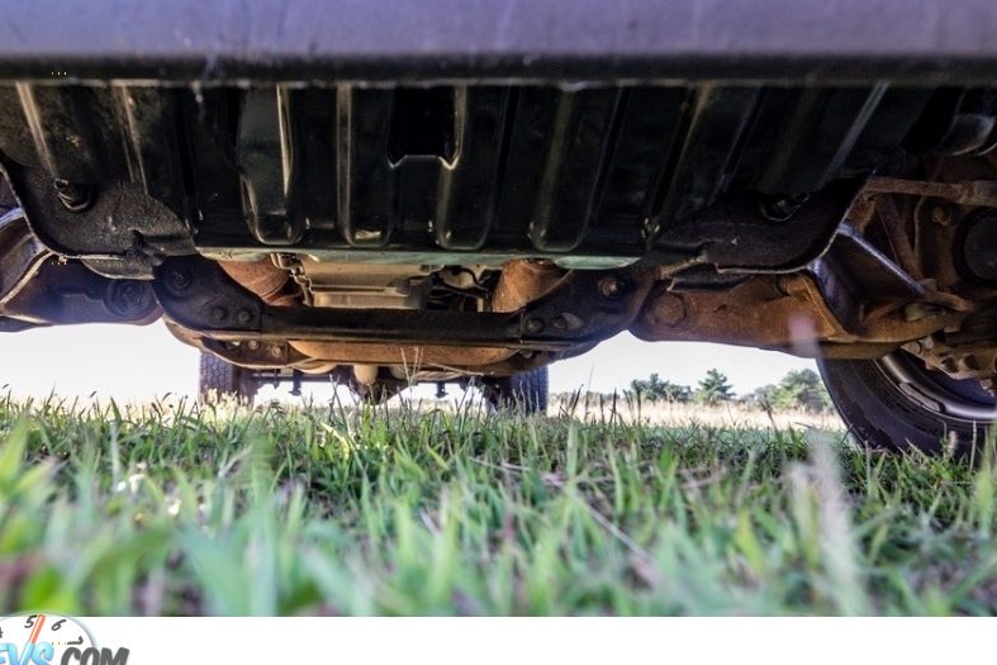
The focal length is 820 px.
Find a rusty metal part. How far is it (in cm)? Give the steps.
Position in the image: (777, 318)
Edge pixels: (642, 310), (957, 323)
Span in the image = sqrt((957 - 642)^2 + (323 - 310)^2) = 315 px
Physical span ≈ 51.0 cm
Distance = focal length * physical span / span in the image = 820 * 51.0 / 315 = 132.8 cm
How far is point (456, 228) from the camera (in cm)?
81.0
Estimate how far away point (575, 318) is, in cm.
127.2
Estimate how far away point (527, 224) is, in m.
0.815
